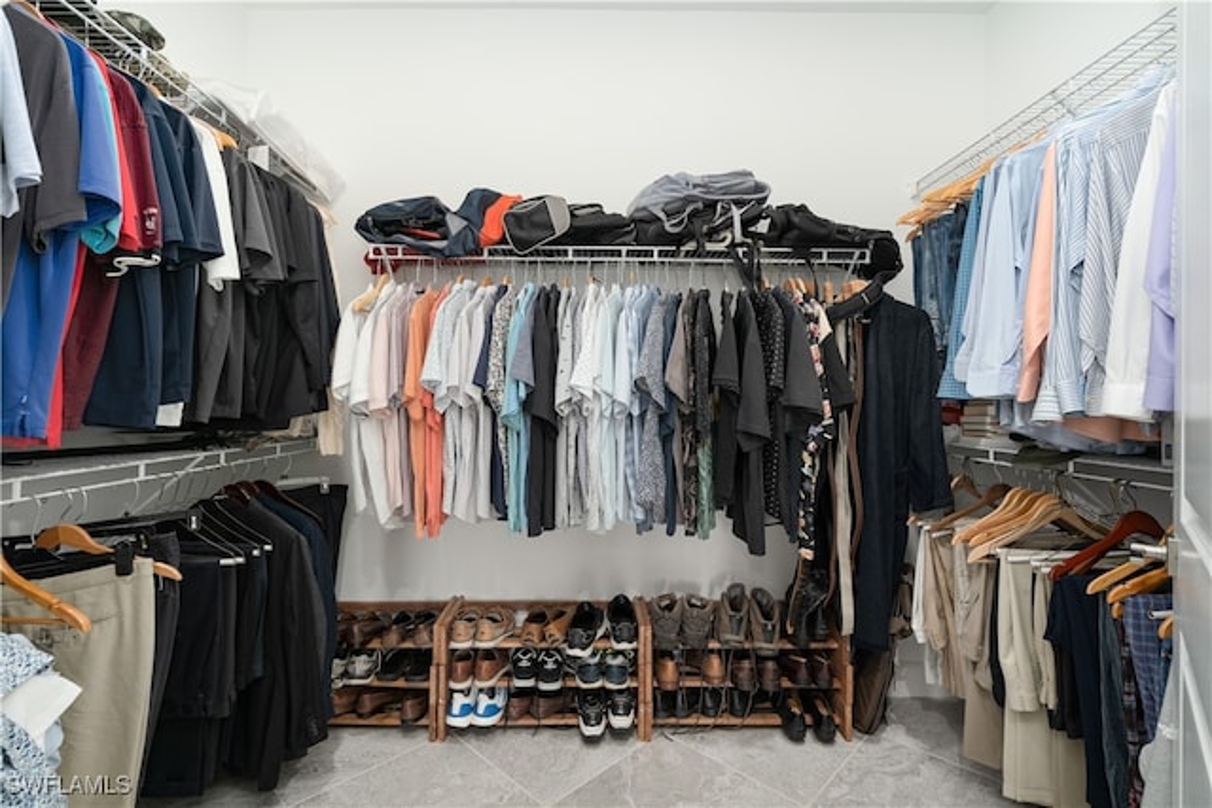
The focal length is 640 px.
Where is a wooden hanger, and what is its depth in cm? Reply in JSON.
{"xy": [91, 545], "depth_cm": 151.9}
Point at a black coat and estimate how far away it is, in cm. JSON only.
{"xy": [896, 455], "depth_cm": 218.6}
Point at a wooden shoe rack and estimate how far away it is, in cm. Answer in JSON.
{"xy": [569, 678], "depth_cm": 232.2}
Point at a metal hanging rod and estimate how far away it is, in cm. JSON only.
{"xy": [631, 256], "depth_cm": 240.6}
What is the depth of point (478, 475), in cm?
214.6
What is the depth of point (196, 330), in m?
1.65
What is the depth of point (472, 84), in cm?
264.2
